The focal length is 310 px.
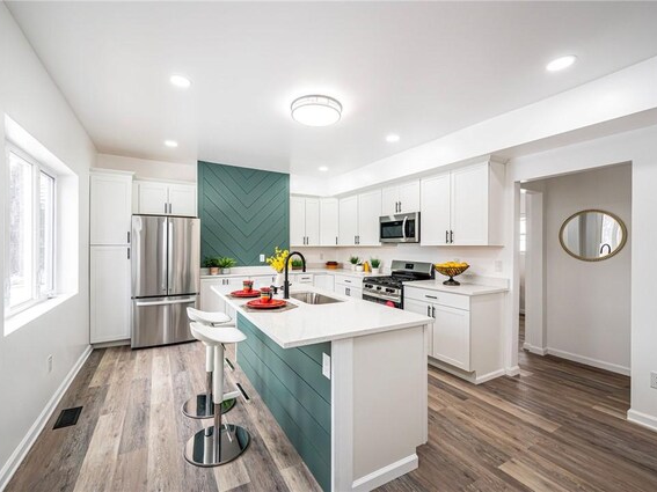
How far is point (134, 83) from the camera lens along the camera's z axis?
2462 millimetres

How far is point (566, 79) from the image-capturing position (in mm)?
2436

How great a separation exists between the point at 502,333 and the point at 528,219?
172 centimetres

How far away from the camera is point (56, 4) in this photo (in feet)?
5.39

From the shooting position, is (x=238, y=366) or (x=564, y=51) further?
(x=238, y=366)

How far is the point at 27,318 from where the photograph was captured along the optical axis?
2084 millimetres

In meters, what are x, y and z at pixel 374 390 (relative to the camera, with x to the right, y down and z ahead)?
(0.26, 0.82, 1.77)

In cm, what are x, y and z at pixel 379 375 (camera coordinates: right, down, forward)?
(29, 75, 179)

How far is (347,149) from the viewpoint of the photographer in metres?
4.26

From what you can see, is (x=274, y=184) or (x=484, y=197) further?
(x=274, y=184)

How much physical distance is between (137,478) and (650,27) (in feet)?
13.1

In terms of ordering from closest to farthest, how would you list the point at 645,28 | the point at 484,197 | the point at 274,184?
the point at 645,28 → the point at 484,197 → the point at 274,184

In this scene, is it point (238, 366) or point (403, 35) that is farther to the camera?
point (238, 366)

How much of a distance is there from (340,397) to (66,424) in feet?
7.21

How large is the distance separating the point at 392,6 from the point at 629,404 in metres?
3.70

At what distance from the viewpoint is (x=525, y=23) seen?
72.8 inches

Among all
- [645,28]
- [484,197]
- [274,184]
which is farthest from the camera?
[274,184]

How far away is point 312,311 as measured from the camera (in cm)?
215

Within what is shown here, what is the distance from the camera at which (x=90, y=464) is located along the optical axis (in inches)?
72.7

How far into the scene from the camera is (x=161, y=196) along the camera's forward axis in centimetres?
449

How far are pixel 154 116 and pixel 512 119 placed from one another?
11.5 ft

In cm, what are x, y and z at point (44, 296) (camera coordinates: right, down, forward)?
(-269, 48, 281)

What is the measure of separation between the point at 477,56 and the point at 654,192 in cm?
174
